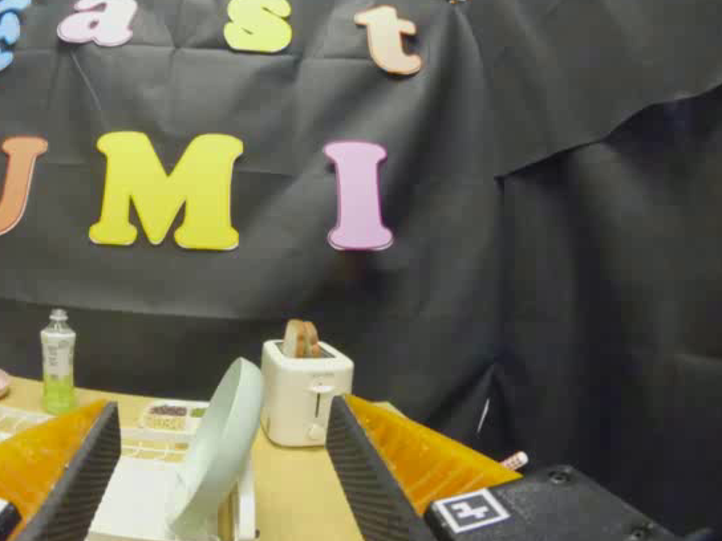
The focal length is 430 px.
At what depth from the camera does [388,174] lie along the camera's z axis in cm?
103.3

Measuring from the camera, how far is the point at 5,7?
0.655m

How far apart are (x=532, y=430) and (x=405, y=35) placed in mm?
1251

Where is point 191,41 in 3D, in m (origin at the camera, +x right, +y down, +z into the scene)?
(-0.389, -0.671, 0.875)

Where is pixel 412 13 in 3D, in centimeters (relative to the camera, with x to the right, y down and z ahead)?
(23.1, -89.2, 110.7)

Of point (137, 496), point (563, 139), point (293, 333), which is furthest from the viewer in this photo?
point (563, 139)

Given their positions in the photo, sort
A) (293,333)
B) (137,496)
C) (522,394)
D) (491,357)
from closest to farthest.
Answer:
(137,496) → (293,333) → (522,394) → (491,357)

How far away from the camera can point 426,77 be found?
108.2cm

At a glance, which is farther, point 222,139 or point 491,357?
point 491,357

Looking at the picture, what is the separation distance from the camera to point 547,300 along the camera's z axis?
92.5 cm

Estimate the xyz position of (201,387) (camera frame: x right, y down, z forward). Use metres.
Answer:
(-0.337, 0.307, 0.871)

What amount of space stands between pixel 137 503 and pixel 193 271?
625 mm

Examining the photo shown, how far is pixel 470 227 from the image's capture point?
1.086 m

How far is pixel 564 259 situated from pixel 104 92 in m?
1.154

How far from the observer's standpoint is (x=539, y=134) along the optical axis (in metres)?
0.922

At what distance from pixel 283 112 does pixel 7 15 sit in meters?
0.891

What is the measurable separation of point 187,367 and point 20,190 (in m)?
0.618

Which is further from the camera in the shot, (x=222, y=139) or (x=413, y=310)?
(x=413, y=310)

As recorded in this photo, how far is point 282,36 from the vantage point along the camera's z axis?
965 mm

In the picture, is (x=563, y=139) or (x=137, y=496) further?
(x=563, y=139)

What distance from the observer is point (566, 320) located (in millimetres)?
857

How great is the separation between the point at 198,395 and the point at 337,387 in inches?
16.47

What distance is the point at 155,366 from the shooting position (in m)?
0.838
